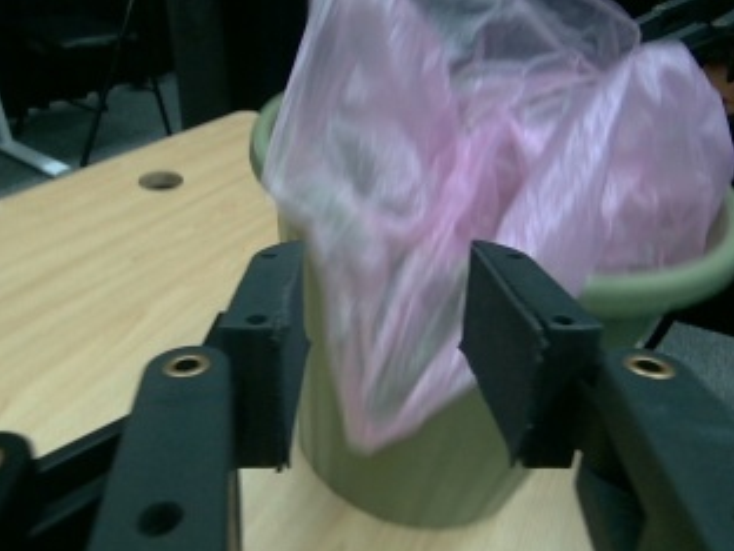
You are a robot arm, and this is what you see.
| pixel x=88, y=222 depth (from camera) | 493mm. |
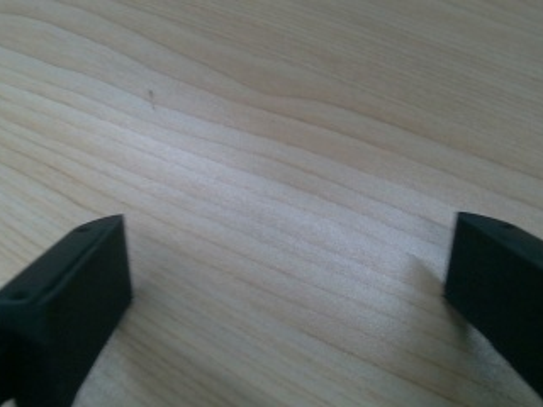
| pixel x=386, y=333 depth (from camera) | 95mm. |
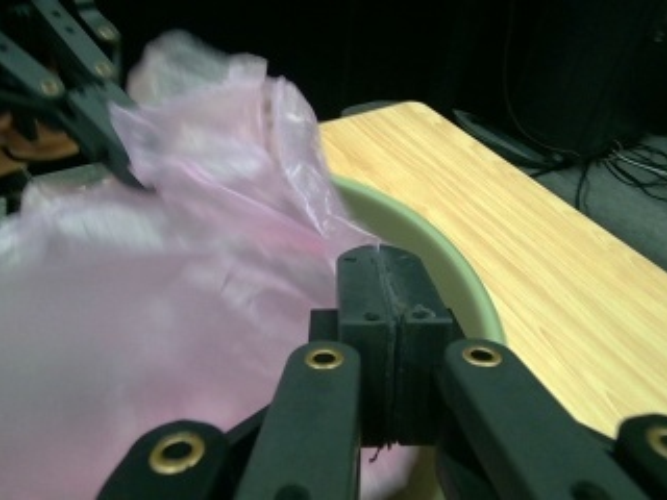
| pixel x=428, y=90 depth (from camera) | 1808mm. |
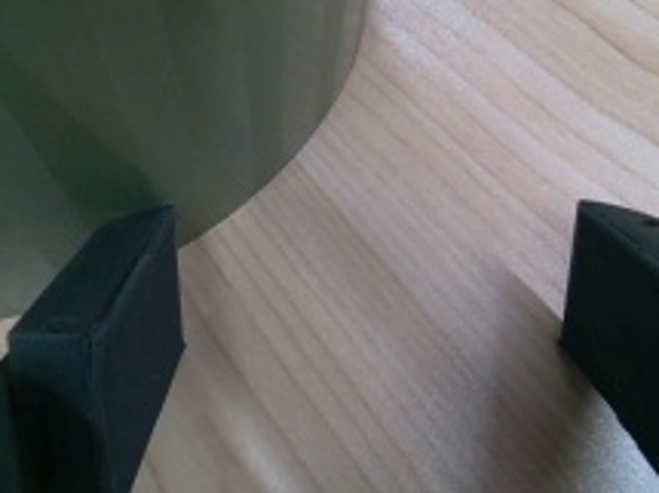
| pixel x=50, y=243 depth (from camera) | 83mm. |
